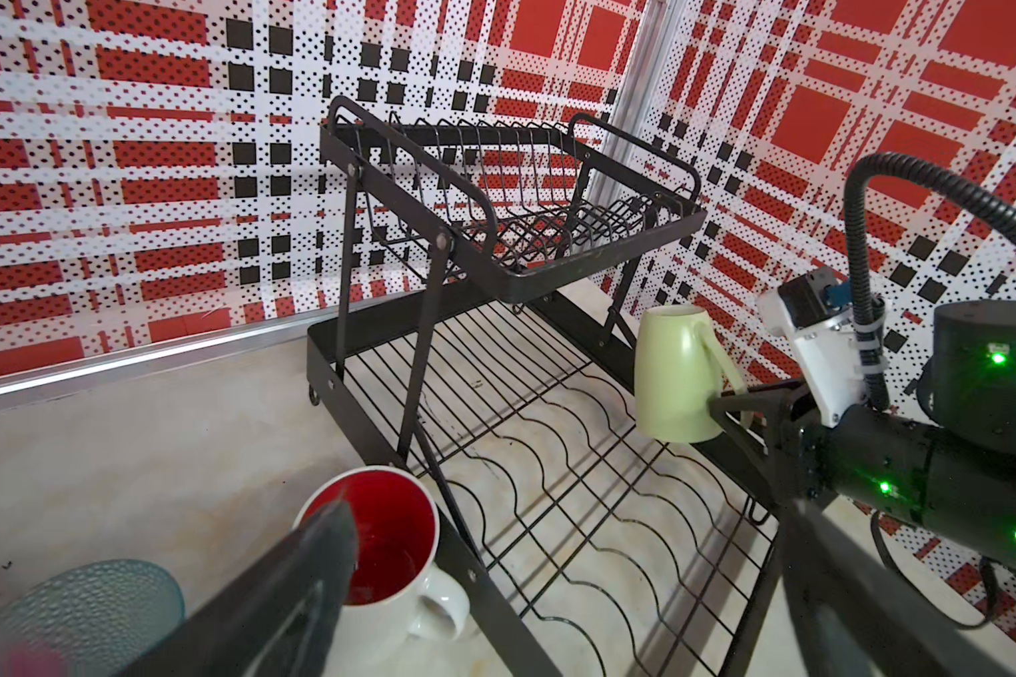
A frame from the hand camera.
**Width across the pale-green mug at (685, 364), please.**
~89 mm

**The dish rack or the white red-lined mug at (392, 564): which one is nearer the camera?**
The white red-lined mug

